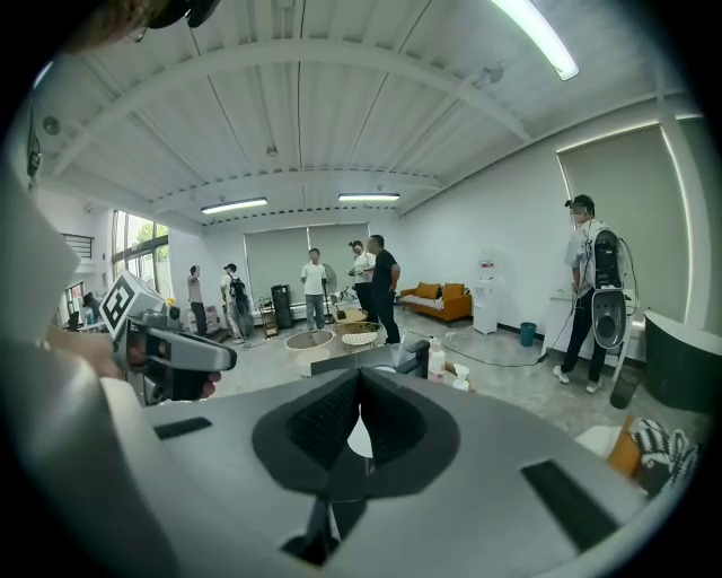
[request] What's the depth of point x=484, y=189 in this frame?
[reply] 222 cm
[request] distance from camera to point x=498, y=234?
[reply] 218 cm
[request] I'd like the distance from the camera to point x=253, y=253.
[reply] 406 cm
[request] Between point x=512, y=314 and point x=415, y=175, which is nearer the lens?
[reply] point x=512, y=314
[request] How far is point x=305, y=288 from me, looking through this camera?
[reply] 336 cm
